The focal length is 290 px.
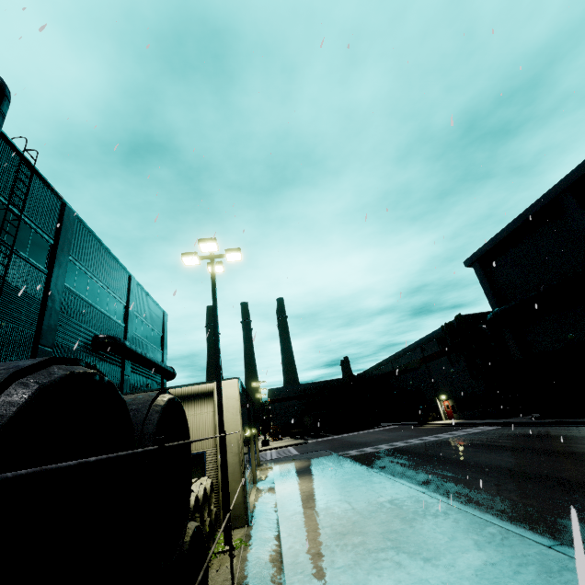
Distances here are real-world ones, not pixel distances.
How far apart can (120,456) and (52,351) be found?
47.6 ft

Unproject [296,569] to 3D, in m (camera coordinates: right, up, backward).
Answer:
(0.09, -6.02, -6.38)

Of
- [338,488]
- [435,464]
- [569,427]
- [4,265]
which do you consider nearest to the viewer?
[4,265]

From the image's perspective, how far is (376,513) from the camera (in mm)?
8945

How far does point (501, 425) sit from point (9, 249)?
1405 inches

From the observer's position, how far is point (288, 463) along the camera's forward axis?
23.4 m

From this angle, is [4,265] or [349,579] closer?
[349,579]

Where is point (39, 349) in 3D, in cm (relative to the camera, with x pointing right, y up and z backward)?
(-1051, -240, -1221)

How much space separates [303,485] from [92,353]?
43.9 feet

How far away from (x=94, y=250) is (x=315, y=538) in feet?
60.7

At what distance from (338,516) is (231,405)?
5.28 meters

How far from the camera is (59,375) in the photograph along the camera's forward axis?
1842 millimetres

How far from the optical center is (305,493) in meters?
12.8

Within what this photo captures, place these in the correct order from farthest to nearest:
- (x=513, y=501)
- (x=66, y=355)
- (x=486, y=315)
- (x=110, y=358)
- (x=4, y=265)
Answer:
(x=486, y=315) > (x=110, y=358) > (x=66, y=355) > (x=4, y=265) > (x=513, y=501)

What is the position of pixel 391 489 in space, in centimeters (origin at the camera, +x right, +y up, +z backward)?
(377, -753, -1121)

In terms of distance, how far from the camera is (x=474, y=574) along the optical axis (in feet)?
17.0

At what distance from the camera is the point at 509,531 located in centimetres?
651

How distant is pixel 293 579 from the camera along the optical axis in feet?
19.7

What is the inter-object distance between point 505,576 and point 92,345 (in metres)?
18.8

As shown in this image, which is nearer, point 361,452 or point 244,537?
point 244,537

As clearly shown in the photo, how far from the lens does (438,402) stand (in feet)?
130

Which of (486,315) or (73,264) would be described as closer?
(73,264)

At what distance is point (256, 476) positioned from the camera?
17691 millimetres
